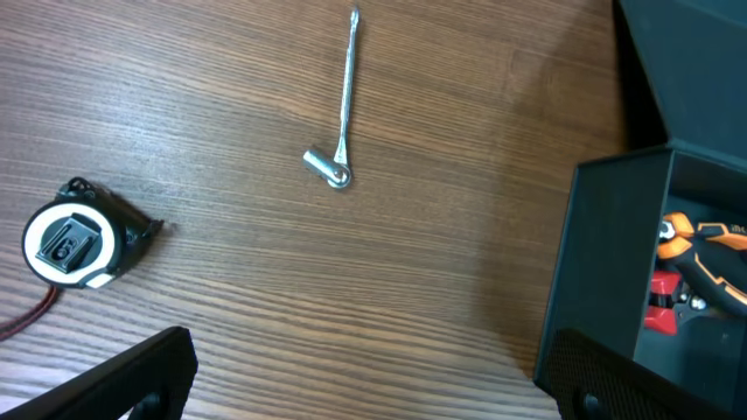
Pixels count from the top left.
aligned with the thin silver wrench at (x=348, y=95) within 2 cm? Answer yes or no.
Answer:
no
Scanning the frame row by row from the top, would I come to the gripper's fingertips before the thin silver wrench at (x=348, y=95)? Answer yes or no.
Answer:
no
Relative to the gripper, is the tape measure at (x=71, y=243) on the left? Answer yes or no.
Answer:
yes
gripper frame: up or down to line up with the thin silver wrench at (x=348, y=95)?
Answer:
up
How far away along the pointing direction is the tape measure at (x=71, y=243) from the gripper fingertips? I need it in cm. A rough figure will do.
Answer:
11 cm
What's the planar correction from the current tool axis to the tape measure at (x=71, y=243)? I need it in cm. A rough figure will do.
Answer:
left 17 cm, then down 4 cm
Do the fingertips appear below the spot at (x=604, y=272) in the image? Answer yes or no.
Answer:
yes
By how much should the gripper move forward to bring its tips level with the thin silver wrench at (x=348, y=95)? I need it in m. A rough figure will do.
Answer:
0.21 m
